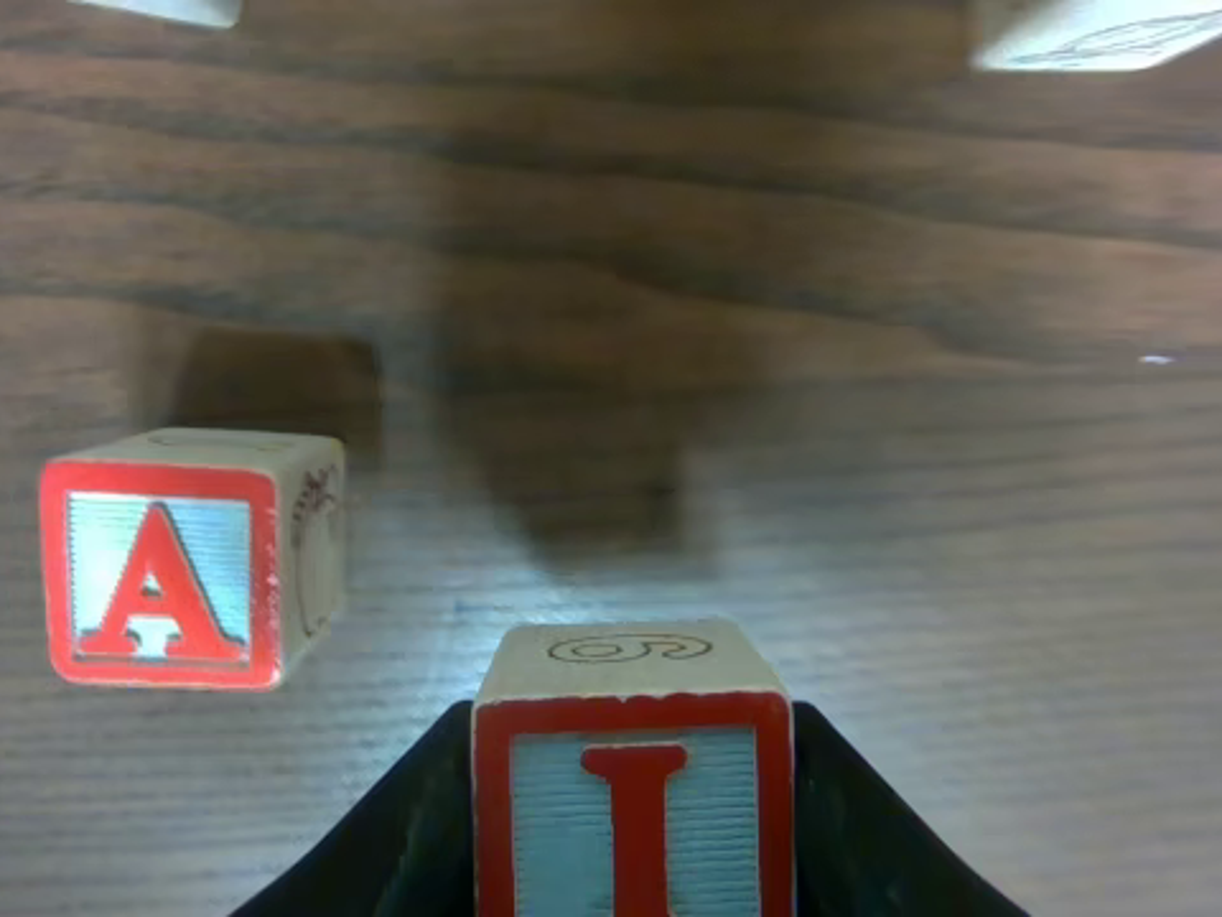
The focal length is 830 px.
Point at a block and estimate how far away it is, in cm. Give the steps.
Location: (630, 750)
Opposite edges: (472, 769), (790, 769)
Size in pixels = 790 − 472 = 318 px
Real size ≈ 2.9 cm
Depth = focal length × real size ÷ size in pixels = 830 × 2.9 ÷ 318 = 7.6 cm
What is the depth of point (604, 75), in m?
0.123
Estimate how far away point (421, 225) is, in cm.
12.6
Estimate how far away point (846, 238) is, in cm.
12.9
